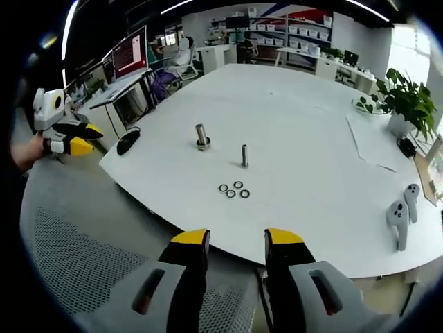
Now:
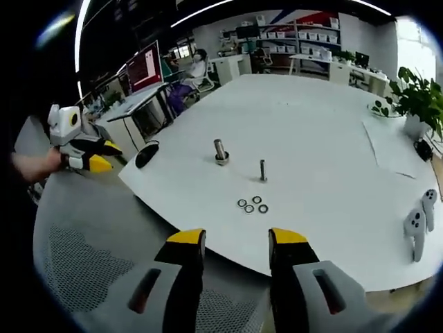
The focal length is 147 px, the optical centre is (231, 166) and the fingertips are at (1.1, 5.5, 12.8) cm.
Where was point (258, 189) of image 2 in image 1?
[239, 174]
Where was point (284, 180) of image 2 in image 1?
[266, 166]
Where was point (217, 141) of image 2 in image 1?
[198, 126]
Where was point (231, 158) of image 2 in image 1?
[212, 143]
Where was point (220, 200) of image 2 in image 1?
[201, 186]
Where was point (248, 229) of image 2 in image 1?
[230, 215]
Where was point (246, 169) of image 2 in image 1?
[228, 154]
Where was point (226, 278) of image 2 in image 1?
[211, 265]
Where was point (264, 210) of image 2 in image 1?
[246, 195]
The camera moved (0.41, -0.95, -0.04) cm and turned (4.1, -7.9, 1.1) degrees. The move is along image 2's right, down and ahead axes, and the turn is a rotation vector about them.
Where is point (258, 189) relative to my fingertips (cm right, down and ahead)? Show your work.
Same point in image 1: (239, 174)
Lens distortion: small
Corrected for the turn = (239, 174) rotated by (-4.1, 7.9, -1.1) degrees = (260, 185)
Disparity in y = 185 − 189 = -4 px, too small to triangulate
Depth by eye ≈ 30.2 cm
Right of the camera ≈ 5.6 cm
Down from the camera ≈ 4.9 cm
From the fingertips = (right, down, depth) − fingertips = (5.6, 4.9, 30.2) − (1.1, 5.5, 12.8) = (4.5, -0.6, 17.4) cm
Between the fingers? no
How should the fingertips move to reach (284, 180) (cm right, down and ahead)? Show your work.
Same point in image 1: (266, 166)
Lens distortion: small
Corrected for the turn = (266, 166) rotated by (-4.1, 7.9, -1.1) degrees = (289, 176)
Disparity in x = 289 − 284 = 5 px, too small to triangulate
Depth by eye ≈ 30.4 cm
Right of the camera ≈ 11.6 cm
Down from the camera ≈ 3.0 cm
From the fingertips = (right, down, depth) − fingertips = (11.6, 3.0, 30.4) − (1.1, 5.5, 12.8) = (10.5, -2.5, 17.6) cm
Between the fingers? no
